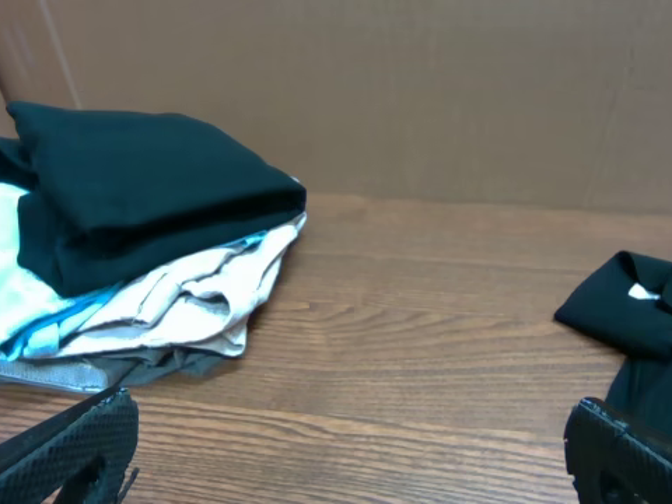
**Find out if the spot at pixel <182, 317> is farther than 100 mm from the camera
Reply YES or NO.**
YES

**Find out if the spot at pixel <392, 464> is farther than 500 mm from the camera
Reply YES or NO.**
NO

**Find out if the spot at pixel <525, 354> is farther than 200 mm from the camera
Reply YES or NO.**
YES

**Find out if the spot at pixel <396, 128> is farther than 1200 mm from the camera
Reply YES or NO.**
NO

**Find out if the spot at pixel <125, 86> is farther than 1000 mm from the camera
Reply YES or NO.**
NO

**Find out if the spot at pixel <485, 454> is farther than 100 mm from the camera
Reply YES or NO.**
YES

